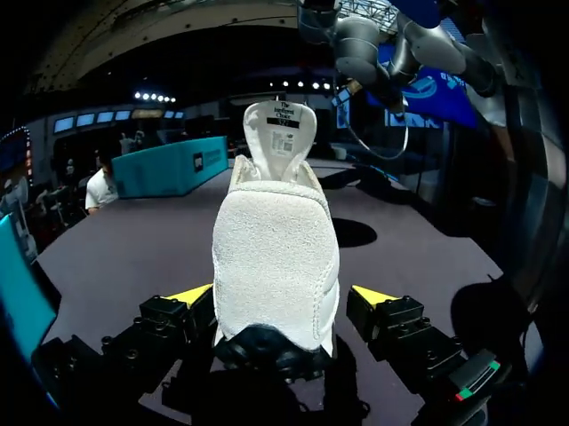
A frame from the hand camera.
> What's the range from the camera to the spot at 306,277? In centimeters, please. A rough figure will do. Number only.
7
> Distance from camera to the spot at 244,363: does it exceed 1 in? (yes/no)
Yes.
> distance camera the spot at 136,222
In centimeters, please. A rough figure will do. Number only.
31
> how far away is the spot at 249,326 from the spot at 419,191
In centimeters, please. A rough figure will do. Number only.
204
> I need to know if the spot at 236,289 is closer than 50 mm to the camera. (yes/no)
No.
